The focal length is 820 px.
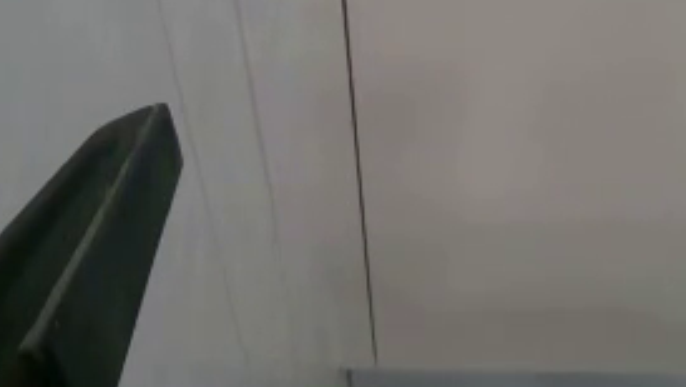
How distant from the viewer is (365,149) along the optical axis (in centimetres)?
56.2

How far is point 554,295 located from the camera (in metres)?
0.641

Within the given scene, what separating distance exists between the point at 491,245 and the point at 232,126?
30.0 cm

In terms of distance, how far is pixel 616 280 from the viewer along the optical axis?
0.626m

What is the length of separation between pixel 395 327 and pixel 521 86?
248 mm

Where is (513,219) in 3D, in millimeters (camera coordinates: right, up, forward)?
(125, -19, 593)

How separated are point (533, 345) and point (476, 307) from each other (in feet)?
0.227

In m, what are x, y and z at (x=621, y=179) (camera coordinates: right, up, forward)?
(0.196, 0.010, 0.562)

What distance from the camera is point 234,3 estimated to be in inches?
14.20

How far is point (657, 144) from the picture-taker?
1.773ft

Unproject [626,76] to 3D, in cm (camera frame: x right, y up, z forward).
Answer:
(18.2, 7.5, 50.9)

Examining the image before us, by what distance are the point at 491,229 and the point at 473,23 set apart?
170mm

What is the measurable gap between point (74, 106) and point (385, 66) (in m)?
0.318

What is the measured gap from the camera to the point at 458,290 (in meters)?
0.643

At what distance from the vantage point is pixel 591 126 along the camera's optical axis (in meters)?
0.536

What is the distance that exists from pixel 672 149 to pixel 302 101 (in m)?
0.252

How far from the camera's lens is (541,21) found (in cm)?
49.0

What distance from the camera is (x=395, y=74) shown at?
522 millimetres
